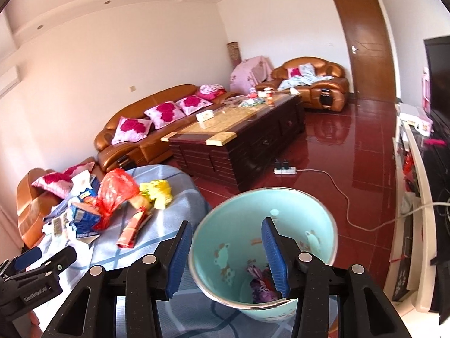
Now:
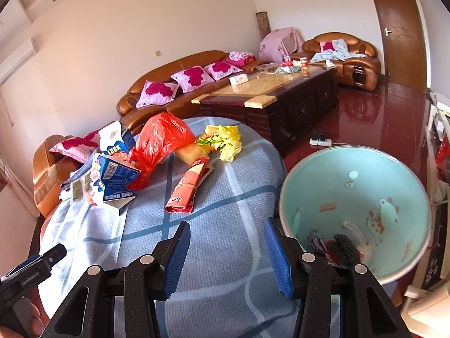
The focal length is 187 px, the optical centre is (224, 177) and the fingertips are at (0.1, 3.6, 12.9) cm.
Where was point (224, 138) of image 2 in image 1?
[153, 193]
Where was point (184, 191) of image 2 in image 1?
[127, 233]
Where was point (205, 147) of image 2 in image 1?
[147, 197]
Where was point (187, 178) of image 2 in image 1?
[130, 223]
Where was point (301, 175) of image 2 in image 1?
[219, 218]
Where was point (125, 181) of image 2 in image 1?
[91, 223]
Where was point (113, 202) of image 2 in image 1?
[83, 239]
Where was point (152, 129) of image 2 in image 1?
[108, 183]
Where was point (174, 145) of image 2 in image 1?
[124, 196]
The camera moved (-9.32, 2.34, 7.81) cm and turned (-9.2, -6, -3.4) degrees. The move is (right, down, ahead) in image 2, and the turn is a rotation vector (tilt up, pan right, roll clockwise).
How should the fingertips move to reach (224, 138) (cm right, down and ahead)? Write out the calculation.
In image 1: (153, 193)
Lens distortion: too large to triangulate
Depth by eye ≈ 26.0 cm
Right of the camera = (x − centre x) × depth ÷ focal length = (224 − 224) × 26.0 ÷ 187 = 0.0 cm
Down from the camera = (y − centre y) × depth ÷ focal length = (138 − 177) × 26.0 ÷ 187 = -5.4 cm
From the fingertips = (right, down, depth) − fingertips = (0.0, -5.4, 26.0) − (0.1, 3.6, 12.9) = (-0.1, -9.0, 13.1) cm
Between the fingers? no
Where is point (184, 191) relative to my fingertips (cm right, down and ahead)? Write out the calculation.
In image 1: (127, 233)
Lens distortion: too large to triangulate
Depth by eye ≈ 24.7 cm
Right of the camera ≈ -5.5 cm
Down from the camera ≈ 2.0 cm
From the fingertips = (right, down, depth) − fingertips = (-5.5, 2.0, 24.7) − (0.1, 3.6, 12.9) = (-5.6, -1.6, 11.8) cm
Between the fingers? no
